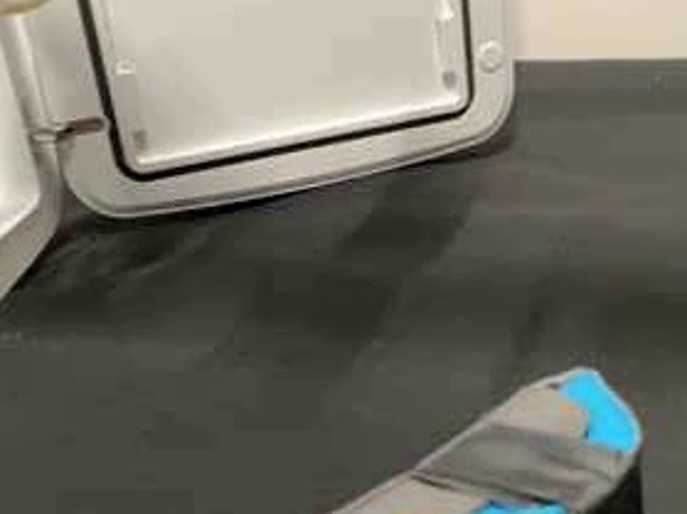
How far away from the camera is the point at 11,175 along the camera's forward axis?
1.929 ft

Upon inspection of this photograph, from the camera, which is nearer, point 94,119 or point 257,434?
point 257,434

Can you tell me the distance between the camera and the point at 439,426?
1.309 feet

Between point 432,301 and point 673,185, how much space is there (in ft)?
0.580

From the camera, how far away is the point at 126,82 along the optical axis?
0.598m

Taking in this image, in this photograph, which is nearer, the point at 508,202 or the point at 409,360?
the point at 409,360

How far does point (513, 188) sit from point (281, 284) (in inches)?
6.30

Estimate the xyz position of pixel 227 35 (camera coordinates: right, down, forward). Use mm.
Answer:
(-62, -120, 608)

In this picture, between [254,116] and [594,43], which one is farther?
[594,43]

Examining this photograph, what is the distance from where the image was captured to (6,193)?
0.588 metres

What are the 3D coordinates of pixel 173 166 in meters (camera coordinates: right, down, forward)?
(-0.093, -0.050, 0.616)

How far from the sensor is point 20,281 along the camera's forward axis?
1.873ft

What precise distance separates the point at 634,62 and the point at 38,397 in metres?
0.538

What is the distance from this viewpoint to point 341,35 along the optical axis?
0.626 m

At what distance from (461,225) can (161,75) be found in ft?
0.592

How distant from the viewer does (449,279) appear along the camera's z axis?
0.516m

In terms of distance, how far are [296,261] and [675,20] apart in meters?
0.405

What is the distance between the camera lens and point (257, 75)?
62.0 centimetres

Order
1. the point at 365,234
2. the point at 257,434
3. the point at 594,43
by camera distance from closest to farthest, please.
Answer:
the point at 257,434
the point at 365,234
the point at 594,43

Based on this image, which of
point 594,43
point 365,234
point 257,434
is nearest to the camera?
point 257,434

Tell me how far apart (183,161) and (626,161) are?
0.253 metres

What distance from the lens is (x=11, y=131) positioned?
58.3 centimetres

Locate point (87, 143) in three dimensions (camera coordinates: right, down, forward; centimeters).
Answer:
(-13.5, -6.0, 59.9)
